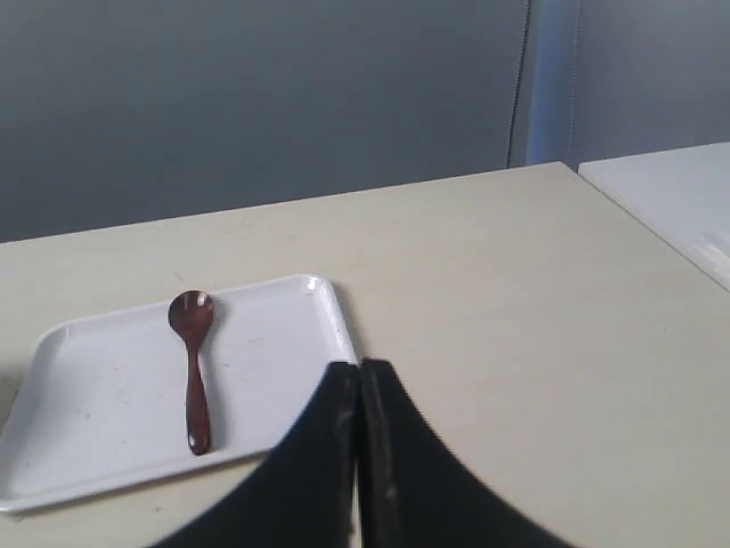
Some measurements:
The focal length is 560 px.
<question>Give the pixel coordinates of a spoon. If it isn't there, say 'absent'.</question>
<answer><195, 365></answer>
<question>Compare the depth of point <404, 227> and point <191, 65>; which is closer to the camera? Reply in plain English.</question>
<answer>Point <404, 227> is nearer.</answer>
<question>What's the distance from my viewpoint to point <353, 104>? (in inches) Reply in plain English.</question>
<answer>It's roughly 35.2in from the lens.</answer>
